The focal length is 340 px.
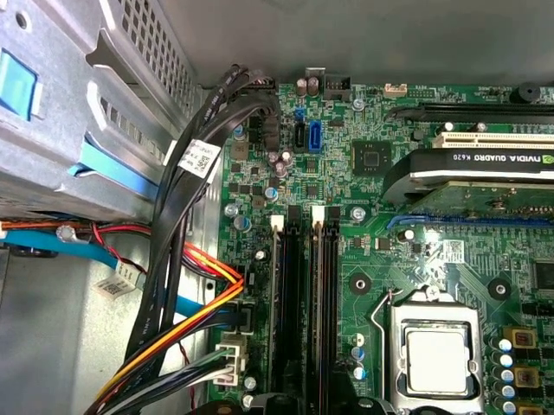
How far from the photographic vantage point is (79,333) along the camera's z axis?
0.668 ft

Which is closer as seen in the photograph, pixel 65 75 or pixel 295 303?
pixel 65 75

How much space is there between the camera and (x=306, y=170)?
0.20 m

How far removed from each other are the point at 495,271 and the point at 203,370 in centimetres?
16.1

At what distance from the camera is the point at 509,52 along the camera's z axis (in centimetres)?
17.8

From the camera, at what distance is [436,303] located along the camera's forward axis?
0.592ft

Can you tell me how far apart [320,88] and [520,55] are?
0.349 ft

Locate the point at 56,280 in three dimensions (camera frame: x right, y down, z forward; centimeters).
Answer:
(-13.4, 4.2, 20.7)

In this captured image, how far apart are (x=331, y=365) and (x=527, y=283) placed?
11.7cm

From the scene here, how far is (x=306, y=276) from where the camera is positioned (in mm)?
185

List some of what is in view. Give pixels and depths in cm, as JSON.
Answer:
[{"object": "graphics card", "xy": [485, 165], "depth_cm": 12.4}]

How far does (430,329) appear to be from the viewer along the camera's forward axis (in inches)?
7.01

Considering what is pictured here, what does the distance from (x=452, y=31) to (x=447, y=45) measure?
0.01 meters

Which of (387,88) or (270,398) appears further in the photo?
(387,88)

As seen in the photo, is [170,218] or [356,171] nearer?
[170,218]

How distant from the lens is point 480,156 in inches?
4.92

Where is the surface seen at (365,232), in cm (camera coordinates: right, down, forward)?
(5.0, 1.1, 19.2)

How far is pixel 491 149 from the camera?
0.13m
